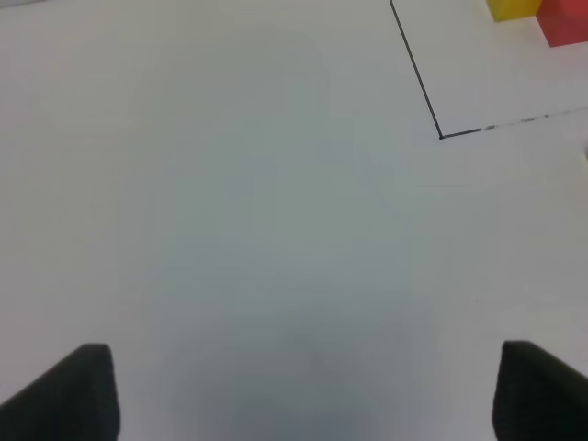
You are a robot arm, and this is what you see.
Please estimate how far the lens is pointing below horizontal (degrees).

65

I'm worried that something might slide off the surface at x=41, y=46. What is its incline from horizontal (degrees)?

0

